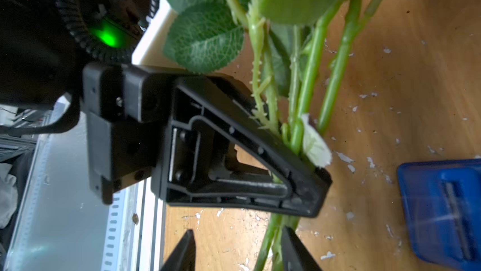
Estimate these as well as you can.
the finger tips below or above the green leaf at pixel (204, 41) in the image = Below.
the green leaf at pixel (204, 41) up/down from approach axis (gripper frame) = Up 83mm.
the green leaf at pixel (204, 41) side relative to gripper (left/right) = Left.
